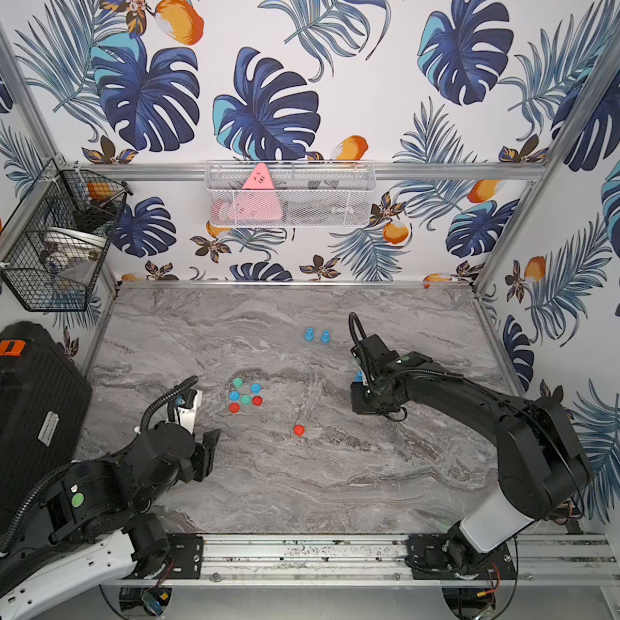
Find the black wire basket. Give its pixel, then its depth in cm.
(51, 257), 84.7 cm
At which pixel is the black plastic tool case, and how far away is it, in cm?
(27, 421), 72.6 cm
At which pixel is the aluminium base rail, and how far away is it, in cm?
(230, 558), 77.3 cm
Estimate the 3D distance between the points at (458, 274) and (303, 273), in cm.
51.2
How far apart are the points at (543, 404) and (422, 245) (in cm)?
75.7
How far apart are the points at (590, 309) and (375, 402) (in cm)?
51.7
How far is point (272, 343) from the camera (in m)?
1.096
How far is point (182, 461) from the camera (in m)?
0.492
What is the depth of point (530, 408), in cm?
49.7
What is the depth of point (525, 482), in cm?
46.6
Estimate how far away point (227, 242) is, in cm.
116.5
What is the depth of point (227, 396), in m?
0.994
